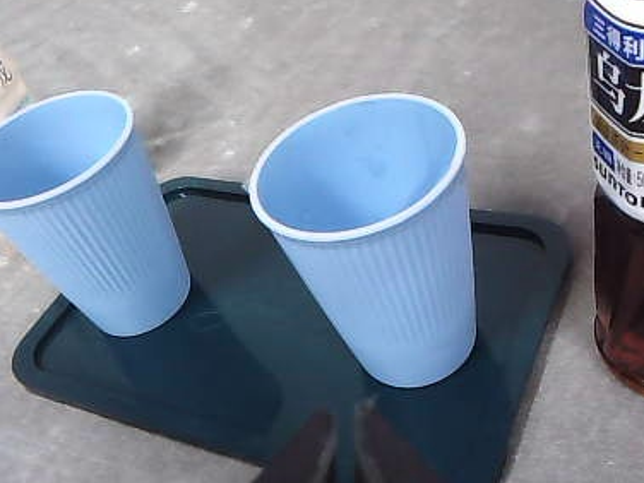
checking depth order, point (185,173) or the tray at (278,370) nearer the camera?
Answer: the tray at (278,370)
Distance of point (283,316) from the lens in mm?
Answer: The depth is 382 mm.
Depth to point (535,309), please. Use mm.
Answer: About 340 mm from the camera.
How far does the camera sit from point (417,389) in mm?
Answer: 331 mm, roughly.
